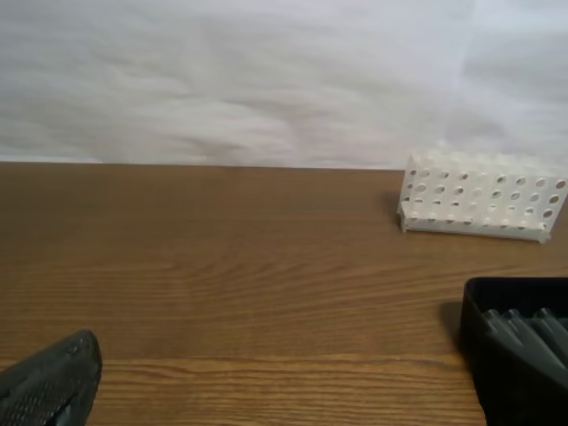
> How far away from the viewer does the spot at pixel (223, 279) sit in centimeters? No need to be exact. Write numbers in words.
Thirty-nine centimetres.
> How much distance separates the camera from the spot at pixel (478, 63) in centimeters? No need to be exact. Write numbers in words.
Fifty-seven centimetres.
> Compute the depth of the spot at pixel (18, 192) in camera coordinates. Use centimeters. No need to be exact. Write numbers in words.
Fifty-three centimetres.
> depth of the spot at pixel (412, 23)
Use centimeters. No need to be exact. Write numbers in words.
Fifty-four centimetres.
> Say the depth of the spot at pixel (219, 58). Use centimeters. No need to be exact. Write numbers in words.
Fifty-five centimetres.
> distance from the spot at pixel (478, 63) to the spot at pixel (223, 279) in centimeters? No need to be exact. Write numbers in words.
Forty-nine centimetres.
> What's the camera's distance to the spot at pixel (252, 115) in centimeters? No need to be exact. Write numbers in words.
Sixty centimetres.
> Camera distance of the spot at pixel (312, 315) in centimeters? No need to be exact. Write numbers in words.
Thirty-five centimetres.
